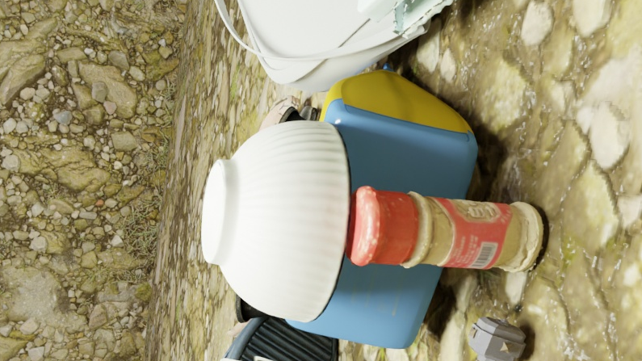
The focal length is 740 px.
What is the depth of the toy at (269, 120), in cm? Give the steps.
Edges: (291, 95), (231, 337)
Real size ≈ 29.2 cm
Size in the image = √((291 − 231)² + (337 − 95)²) = 249 px
Depth = focal length × real size / size in the image = 740 × 29.2 / 249 = 86.8 cm
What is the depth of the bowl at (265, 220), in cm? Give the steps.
Edges: (287, 121), (288, 320)
Real size ≈ 11.5 cm
Size in the image = √((288 − 287)² + (320 − 121)²) = 199 px
Depth = focal length × real size / size in the image = 740 × 11.5 / 199 = 42.8 cm
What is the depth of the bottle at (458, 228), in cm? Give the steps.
Edges: (349, 224), (543, 244)
Real size ≈ 10.6 cm
Size in the image = √((543 − 349)² + (244 − 224)²) = 195 px
Depth = focal length × real size / size in the image = 740 × 10.6 / 195 = 40.2 cm
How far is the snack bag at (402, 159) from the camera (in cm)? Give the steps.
Edges: (407, 79), (355, 343)
Real size ≈ 20.1 cm
Size in the image = √((407 − 355)² + (343 − 79)²) = 269 px
Depth = focal length × real size / size in the image = 740 × 20.1 / 269 = 55.3 cm
